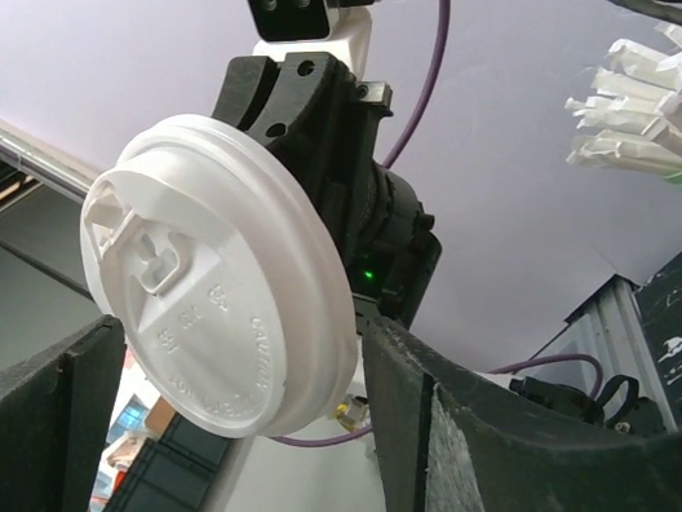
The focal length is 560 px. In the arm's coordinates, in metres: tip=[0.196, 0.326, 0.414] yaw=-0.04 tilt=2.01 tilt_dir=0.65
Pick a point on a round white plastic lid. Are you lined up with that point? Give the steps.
Round white plastic lid: at (208, 248)
Spot straight below the gripper: (238, 326)
Error right in the picture: about 0.013 m (measured in the arm's xy plane; from this camera angle, the point appears left of the landing spot)
Error up in the picture: about -0.022 m (measured in the arm's xy plane; from this camera angle, the point appears above the landing spot)
Picture right, in the arm's axes = (cos(yaw), sin(yaw)) = (cos(-0.04), sin(-0.04)) = (0.999, -0.040)
Picture up, in the arm's axes = (-sin(yaw), cos(yaw)) = (0.040, 0.999)
Move = error right * picture right + error up * picture up = 0.013 * (0.999, -0.040) + (-0.022) * (0.040, 0.999) = (0.012, -0.022) m
Target = tip + move = (0.196, 0.326) + (0.012, -0.022) = (0.208, 0.304) m
Length of the move = sqrt(0.012^2 + (-0.022)^2) = 0.025 m
Lined up (within 0.02 m)? 0.025 >= 0.02, so no
